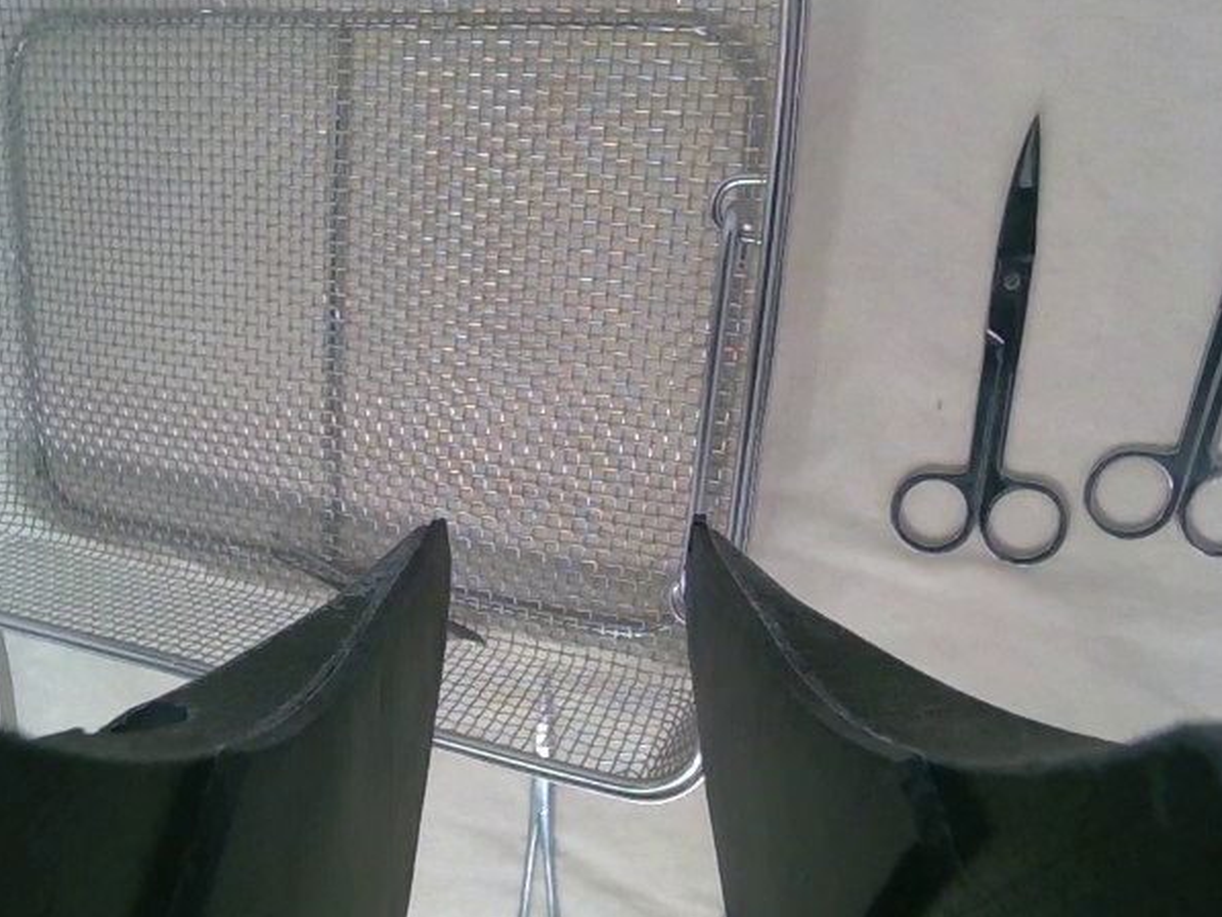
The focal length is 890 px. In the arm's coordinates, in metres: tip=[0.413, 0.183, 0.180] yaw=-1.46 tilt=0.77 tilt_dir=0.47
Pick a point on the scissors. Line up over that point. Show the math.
Scissors: pixel (1190, 463)
Where the gripper would land: (724, 410)
Error right in the image ~ 0.140 m
Error up in the image ~ -0.011 m
Image right, in the arm's axes = (cos(yaw), sin(yaw)) = (cos(-1.46), sin(-1.46)) = (0.111, -0.994)
Image up, in the arm's axes = (-sin(yaw), cos(yaw)) = (0.994, 0.111)
Move = error right * image right + error up * image up = 0.140 * (0.111, -0.994) + (-0.011) * (0.994, 0.111) = (0.005, -0.140) m
Goal = tip + move = (0.413, 0.183) + (0.005, -0.140) = (0.418, 0.043) m
Length of the move = sqrt(0.005**2 + (-0.140)**2) = 0.140 m
Lined up before moving (within 0.02 m)? 0.140 >= 0.02, so no
